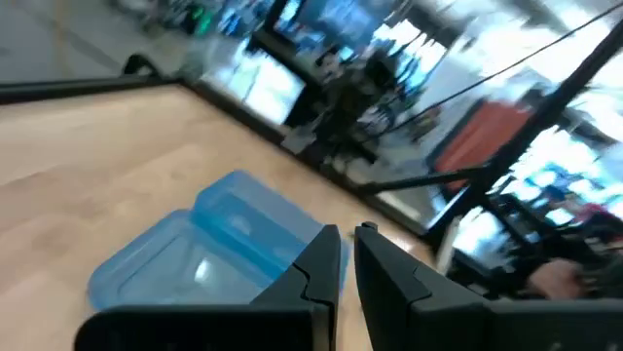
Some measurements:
The camera's distance to the box located at x=210, y=243 comes out to 38.9 centimeters.
Depth comparison of the point at x=27, y=164 and the point at x=348, y=274: the farther is the point at x=348, y=274.
The z-distance from the camera to the point at x=192, y=248 is 36.6 centimeters.
Ranking the point at x=379, y=146 and the point at x=106, y=184 by depth, the farther comes out as the point at x=379, y=146.
Comparing the point at x=309, y=32 with the point at x=20, y=135, the object at greater depth is the point at x=309, y=32.
